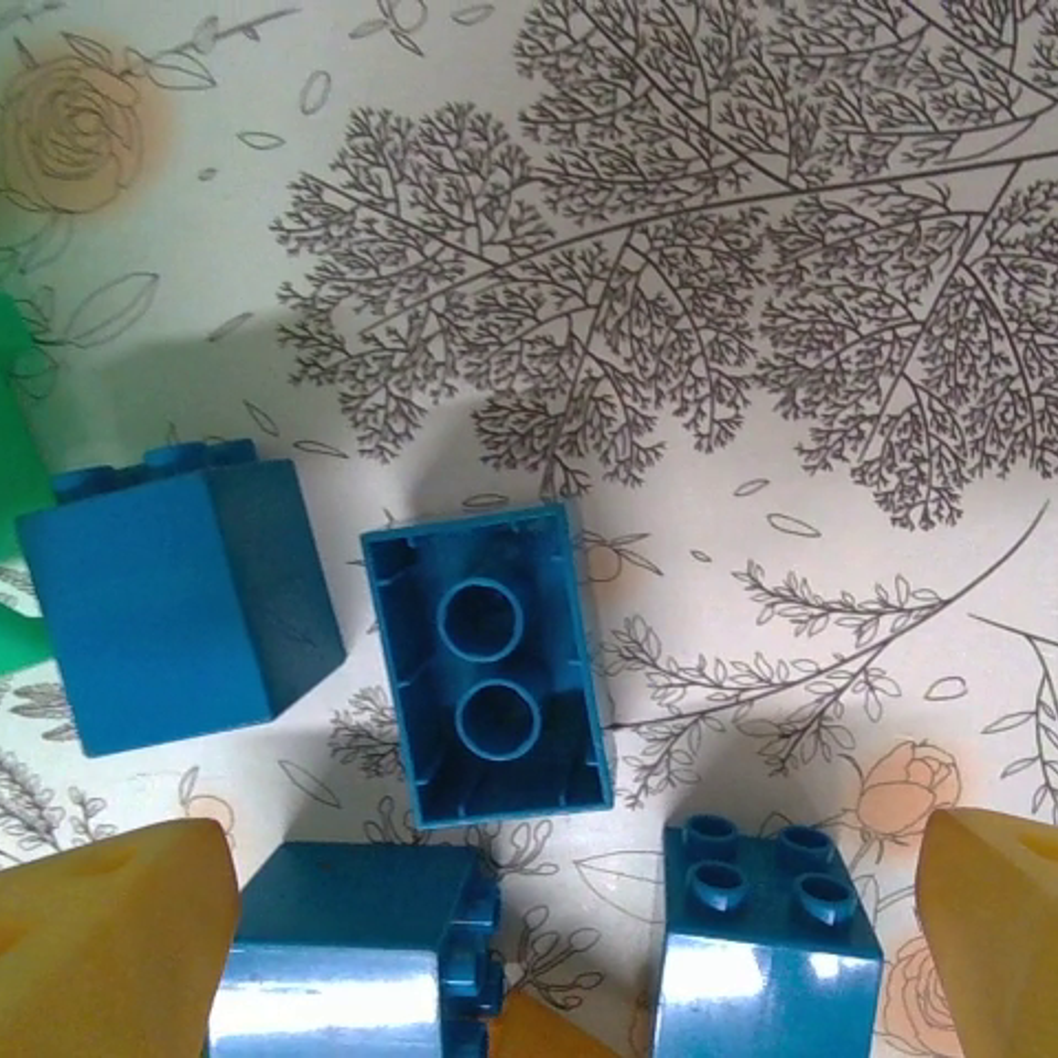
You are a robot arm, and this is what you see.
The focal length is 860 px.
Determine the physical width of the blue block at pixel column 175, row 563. 4.2 centimetres.
